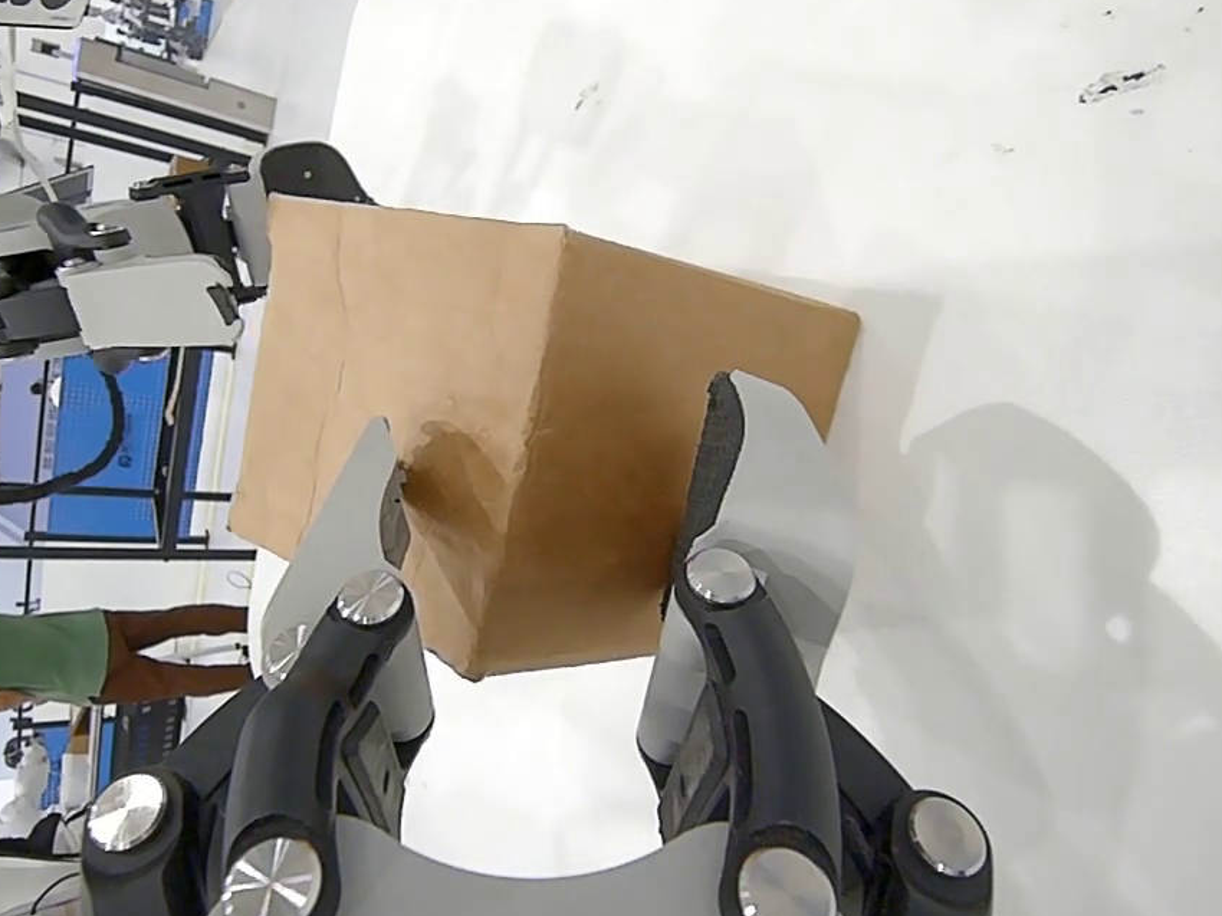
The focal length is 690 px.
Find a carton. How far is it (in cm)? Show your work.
Pixel: (545, 374)
Edges: (452, 665), (577, 231)
Span in pixels = √((577 − 452)² + (665 − 231)²) = 452 px
True span ≈ 7.5 cm
Distance = focal length × true span ÷ span in pixels = 690 × 7.5 ÷ 452 = 11.4 cm
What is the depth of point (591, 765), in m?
0.222
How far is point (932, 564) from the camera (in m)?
0.135
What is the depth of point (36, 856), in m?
0.789
